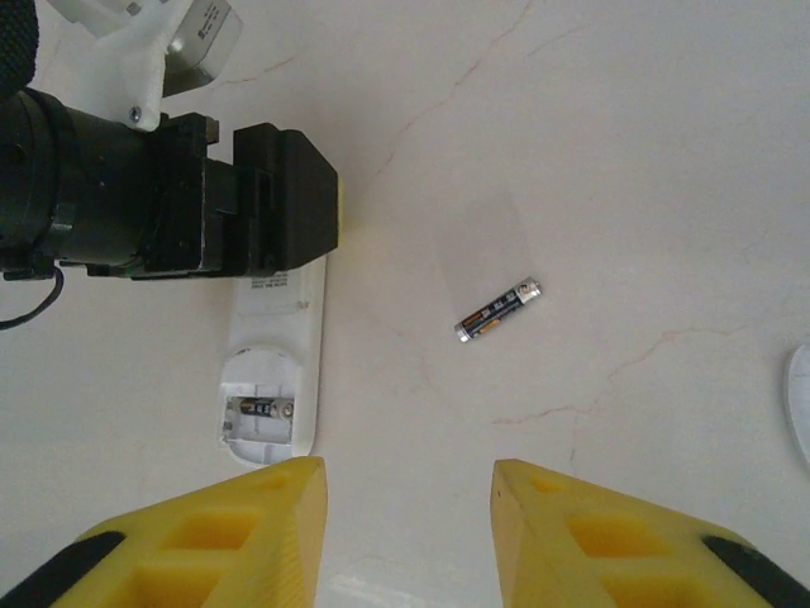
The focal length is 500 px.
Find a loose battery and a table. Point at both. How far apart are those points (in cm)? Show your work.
Loose battery: pixel (496, 310), depth ≈ 22.5 cm
Table: pixel (608, 152), depth ≈ 22.4 cm
Offset in the image plane ≈ 8.8 cm
Depth offset = 22.5 - 22.4 = 0.1 cm
Total distance = sqrt(offset in the image plane^2 + depth offset^2) = sqrt(8.8^2 + 0.1^2) = 8.8 cm
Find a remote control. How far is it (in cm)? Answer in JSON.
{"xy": [281, 323], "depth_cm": 26.1}
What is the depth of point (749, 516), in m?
0.180
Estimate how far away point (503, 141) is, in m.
0.246
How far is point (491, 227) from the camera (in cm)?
24.0
